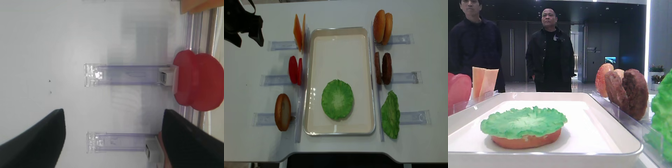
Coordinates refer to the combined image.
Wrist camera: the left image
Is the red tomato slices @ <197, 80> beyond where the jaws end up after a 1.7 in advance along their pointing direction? Yes
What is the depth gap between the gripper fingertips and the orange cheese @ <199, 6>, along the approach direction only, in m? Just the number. 0.151
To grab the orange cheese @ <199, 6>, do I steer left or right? right
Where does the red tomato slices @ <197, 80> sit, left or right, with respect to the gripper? right
